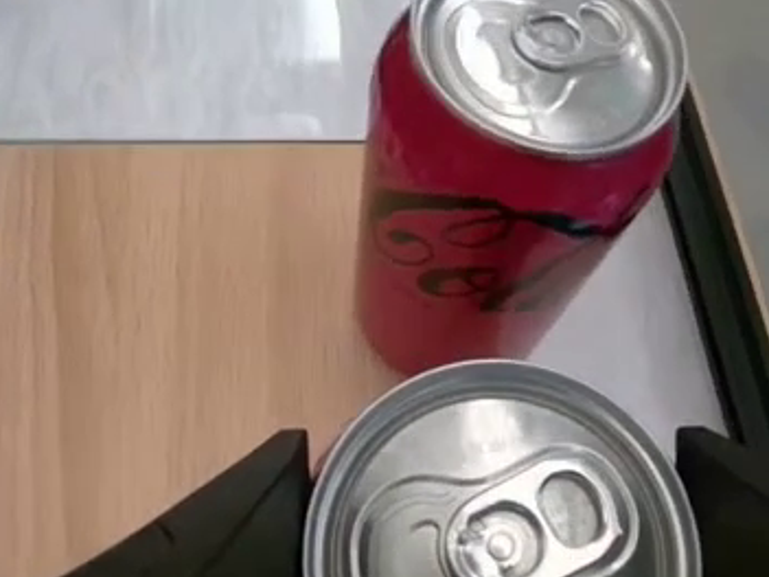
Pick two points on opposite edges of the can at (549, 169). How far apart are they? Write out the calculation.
True size ≈ 6.3 cm
Edge pixels: (364, 157), (663, 177)
Size in pixels = √((663 - 364)² + (177 - 157)²) = 300 px
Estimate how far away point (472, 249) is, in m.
0.150
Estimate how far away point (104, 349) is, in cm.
23.2
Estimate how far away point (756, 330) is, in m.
0.301
